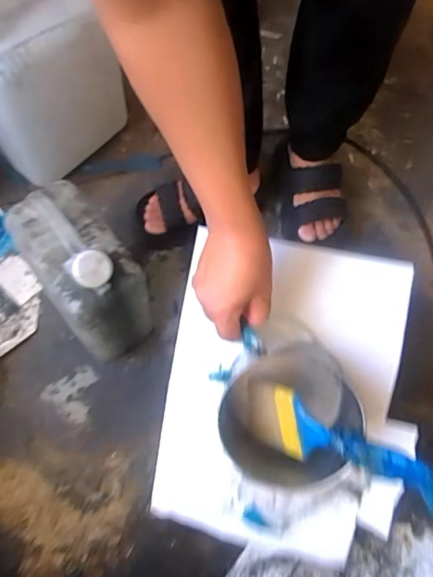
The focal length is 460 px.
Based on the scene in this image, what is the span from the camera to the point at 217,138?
357 millimetres

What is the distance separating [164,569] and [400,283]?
490 millimetres

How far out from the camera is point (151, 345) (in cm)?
77.3

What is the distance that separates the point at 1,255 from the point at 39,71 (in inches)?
12.93

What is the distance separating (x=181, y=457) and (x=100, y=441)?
20.1cm

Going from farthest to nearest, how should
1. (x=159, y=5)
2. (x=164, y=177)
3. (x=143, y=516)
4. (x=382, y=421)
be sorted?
(x=164, y=177)
(x=143, y=516)
(x=382, y=421)
(x=159, y=5)

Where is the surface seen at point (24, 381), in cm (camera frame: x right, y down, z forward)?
(-31.1, 14.7, 73.0)

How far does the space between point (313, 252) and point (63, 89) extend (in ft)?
1.556

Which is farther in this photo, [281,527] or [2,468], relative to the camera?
[2,468]

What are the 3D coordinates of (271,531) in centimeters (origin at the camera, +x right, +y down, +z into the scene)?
(6.1, 28.2, 56.1)

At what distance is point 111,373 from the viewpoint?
2.467 ft

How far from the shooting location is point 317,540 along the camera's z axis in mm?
566

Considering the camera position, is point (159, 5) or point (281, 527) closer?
point (159, 5)

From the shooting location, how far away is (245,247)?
416 millimetres

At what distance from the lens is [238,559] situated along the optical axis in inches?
26.24

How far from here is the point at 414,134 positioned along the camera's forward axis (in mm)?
1021

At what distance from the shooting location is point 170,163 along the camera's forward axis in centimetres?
90.9

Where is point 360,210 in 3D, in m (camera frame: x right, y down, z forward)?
(0.268, -0.150, 0.890)

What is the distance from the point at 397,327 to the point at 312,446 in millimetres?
165

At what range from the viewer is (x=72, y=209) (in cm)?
58.7

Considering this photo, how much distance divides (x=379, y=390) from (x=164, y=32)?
1.401 ft

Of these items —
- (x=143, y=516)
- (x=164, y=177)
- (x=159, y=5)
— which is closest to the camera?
(x=159, y=5)
